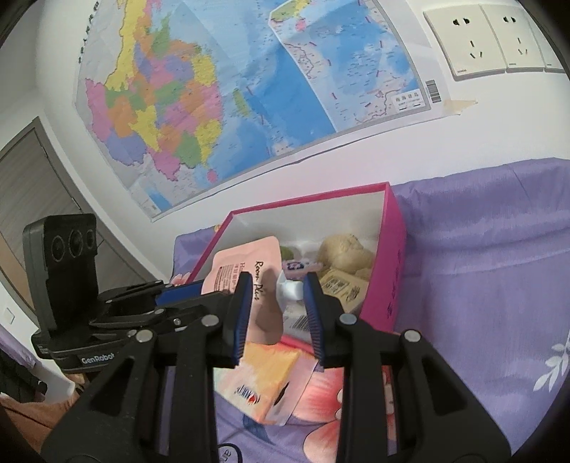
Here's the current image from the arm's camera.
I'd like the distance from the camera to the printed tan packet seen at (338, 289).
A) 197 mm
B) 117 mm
A
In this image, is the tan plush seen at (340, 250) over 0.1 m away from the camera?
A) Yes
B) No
A
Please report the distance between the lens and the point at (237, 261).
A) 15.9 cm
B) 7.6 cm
A
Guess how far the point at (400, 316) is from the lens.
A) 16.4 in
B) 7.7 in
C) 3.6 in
B
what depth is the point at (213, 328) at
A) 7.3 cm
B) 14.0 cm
A
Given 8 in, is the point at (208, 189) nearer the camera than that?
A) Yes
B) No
B
